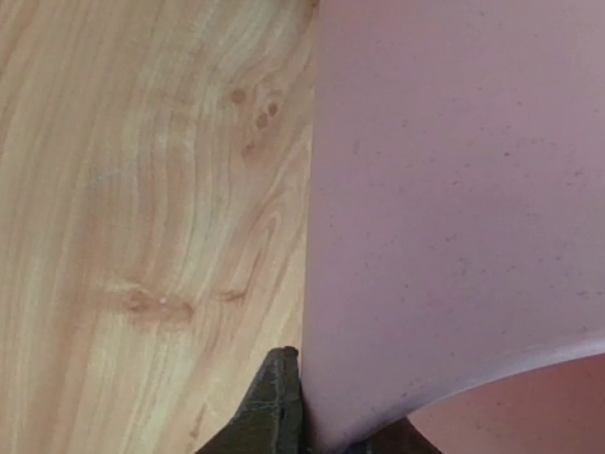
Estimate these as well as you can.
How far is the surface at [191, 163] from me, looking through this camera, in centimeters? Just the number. 27.6
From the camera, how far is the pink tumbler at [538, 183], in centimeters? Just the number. 10.6
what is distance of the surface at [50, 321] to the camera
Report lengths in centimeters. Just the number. 31.8
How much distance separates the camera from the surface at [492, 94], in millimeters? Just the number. 120
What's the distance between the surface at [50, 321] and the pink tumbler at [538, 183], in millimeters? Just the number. 251
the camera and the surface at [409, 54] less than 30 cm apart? Yep.
